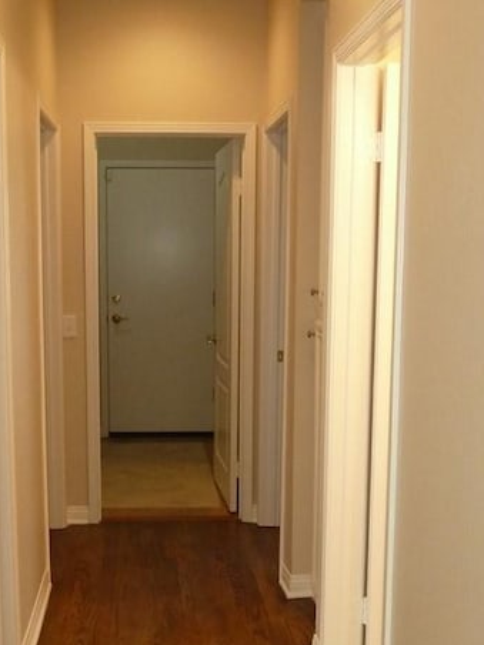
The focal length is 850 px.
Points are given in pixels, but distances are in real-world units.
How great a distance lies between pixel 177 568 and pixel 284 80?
2.22 m

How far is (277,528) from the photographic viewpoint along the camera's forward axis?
4441 millimetres

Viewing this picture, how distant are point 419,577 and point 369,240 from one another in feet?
3.88

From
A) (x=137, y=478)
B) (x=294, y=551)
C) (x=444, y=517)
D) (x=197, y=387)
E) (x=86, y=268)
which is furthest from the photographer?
(x=197, y=387)

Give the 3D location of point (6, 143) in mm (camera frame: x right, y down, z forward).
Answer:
(-725, -550, 2616)

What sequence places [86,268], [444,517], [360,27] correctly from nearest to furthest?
1. [444,517]
2. [360,27]
3. [86,268]

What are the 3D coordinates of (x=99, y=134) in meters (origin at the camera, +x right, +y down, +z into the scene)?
(-0.72, -0.94, 4.30)

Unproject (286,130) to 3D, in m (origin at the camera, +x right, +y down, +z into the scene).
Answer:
(0.20, -0.87, 3.99)

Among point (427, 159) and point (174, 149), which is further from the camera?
point (174, 149)

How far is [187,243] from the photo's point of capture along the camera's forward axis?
6506 mm

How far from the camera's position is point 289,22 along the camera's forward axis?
364cm

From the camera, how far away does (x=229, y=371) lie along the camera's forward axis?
475 centimetres

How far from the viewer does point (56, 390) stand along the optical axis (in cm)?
415

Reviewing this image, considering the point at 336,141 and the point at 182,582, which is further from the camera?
the point at 182,582

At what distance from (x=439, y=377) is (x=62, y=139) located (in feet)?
9.76

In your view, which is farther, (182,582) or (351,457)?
(182,582)

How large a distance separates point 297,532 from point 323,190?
4.73 feet

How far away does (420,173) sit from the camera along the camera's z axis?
1.91m

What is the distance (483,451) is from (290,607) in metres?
2.17

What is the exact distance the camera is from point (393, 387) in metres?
2.04

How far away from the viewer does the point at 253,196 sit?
14.2 feet

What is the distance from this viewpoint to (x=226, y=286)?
15.6ft

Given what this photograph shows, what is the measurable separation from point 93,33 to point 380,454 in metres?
2.64
